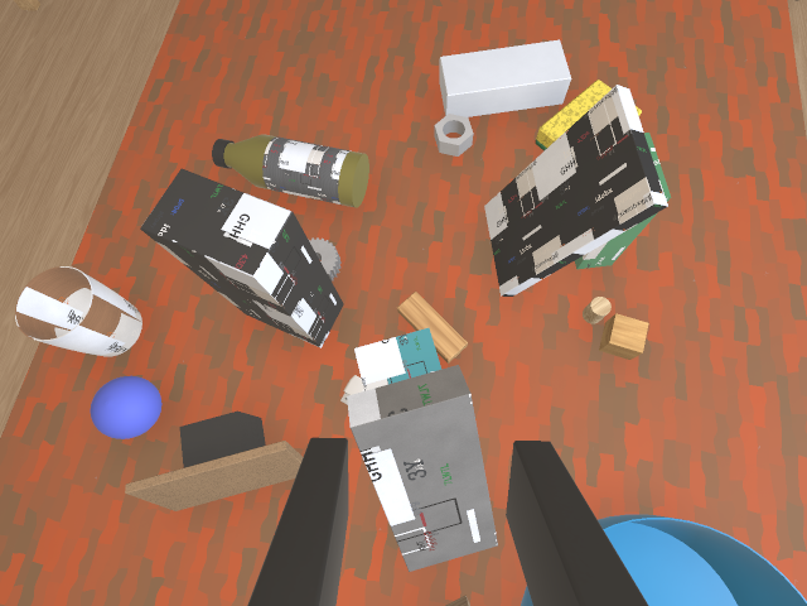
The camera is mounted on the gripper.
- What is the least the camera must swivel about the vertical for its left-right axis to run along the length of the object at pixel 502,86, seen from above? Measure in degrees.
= 7
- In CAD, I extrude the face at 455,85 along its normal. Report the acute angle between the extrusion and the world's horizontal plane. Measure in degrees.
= 90
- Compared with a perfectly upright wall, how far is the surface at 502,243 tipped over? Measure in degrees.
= 28
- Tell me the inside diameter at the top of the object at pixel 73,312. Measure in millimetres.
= 67
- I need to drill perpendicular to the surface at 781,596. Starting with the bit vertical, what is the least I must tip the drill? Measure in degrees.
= 87
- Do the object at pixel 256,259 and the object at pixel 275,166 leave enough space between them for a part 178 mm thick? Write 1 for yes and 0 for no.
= 0
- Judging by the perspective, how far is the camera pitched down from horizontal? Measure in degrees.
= 71
